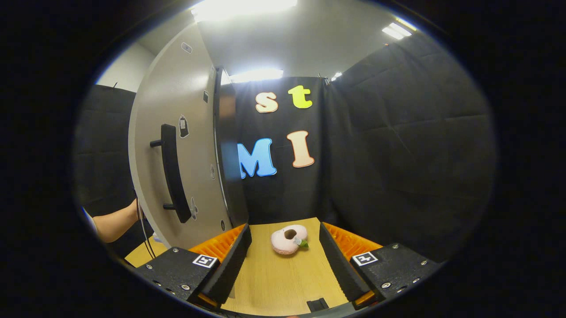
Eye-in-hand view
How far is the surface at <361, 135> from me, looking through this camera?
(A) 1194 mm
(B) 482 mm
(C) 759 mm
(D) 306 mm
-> (C) 759 mm
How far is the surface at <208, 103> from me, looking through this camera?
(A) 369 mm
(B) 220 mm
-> (A) 369 mm
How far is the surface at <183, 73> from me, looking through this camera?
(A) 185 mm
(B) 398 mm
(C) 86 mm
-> (A) 185 mm
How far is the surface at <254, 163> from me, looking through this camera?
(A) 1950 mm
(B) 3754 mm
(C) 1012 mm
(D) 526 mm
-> (C) 1012 mm
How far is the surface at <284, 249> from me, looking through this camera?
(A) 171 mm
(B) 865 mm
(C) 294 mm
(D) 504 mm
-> (D) 504 mm
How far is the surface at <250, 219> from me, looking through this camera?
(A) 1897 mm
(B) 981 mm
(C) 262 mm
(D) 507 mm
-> (B) 981 mm
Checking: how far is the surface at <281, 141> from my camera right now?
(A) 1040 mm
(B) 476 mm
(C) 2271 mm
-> (A) 1040 mm
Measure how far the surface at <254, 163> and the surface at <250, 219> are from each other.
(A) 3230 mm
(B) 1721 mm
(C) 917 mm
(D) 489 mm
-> (D) 489 mm
